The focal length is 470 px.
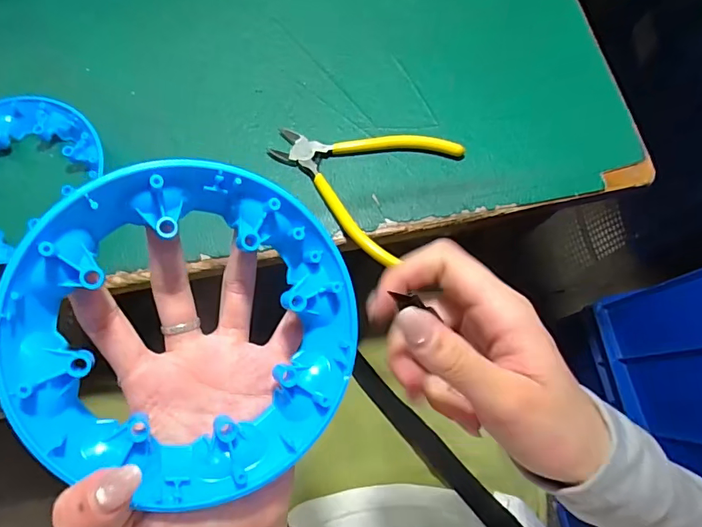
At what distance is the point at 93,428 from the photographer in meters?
0.184

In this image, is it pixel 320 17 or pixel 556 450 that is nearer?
pixel 556 450

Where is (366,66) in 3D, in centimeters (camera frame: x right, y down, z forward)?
(1.2, -17.0, 40.9)

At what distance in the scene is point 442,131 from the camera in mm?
391

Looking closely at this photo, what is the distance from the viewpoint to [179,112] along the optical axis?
1.279ft

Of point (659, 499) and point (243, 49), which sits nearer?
point (659, 499)

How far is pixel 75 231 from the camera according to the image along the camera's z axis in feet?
0.572

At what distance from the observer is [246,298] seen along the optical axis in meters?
0.224

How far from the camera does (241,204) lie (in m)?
0.203

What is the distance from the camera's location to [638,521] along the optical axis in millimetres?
204

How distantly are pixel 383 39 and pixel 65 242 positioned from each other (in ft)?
1.105

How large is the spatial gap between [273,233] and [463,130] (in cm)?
24.1

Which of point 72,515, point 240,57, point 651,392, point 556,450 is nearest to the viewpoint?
point 72,515

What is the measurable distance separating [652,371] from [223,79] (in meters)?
0.664

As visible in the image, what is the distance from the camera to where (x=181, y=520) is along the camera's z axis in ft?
0.601

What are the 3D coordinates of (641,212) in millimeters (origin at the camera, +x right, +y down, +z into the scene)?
(666, -118, 1132)

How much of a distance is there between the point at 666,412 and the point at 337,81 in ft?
2.003

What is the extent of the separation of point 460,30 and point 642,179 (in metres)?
0.193

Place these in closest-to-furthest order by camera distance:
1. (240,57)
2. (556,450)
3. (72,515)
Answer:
(72,515)
(556,450)
(240,57)

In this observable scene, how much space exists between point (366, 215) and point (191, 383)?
20.1cm

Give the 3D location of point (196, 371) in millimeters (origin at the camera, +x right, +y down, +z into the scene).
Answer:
(-71, 49, 210)

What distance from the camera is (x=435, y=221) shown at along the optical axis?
372 millimetres

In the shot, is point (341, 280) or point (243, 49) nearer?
point (341, 280)
